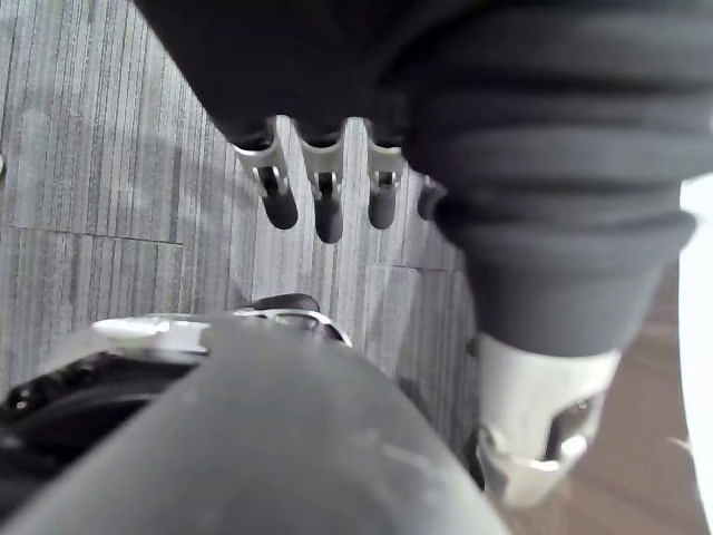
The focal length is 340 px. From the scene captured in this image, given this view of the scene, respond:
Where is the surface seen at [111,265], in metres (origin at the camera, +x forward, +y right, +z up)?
(0.519, -0.392, 0.017)

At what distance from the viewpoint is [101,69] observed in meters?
0.503

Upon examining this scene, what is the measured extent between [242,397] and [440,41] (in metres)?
0.096

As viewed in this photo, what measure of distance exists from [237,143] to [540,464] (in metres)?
0.129

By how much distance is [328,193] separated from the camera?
0.163 meters

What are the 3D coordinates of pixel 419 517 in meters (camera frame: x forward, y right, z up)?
(0.068, 0.011, -0.049)

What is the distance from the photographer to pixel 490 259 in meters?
0.061

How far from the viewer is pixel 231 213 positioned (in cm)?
56.9

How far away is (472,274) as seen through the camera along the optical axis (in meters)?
0.067

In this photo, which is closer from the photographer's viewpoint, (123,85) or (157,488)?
(157,488)

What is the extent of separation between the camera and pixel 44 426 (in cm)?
9.6

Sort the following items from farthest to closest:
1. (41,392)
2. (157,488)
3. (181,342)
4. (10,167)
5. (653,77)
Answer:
1. (10,167)
2. (181,342)
3. (41,392)
4. (157,488)
5. (653,77)

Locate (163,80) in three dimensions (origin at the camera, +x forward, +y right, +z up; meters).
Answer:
(0.530, -0.319, 0.308)

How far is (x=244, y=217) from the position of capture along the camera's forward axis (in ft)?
1.890

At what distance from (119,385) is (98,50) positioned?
0.632 meters

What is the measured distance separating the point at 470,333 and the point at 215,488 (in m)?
0.694

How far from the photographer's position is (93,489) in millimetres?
70

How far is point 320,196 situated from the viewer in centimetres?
16.5

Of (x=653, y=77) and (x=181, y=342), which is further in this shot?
(x=181, y=342)

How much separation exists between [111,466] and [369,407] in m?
0.062

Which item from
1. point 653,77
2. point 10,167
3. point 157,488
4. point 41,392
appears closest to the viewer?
point 653,77
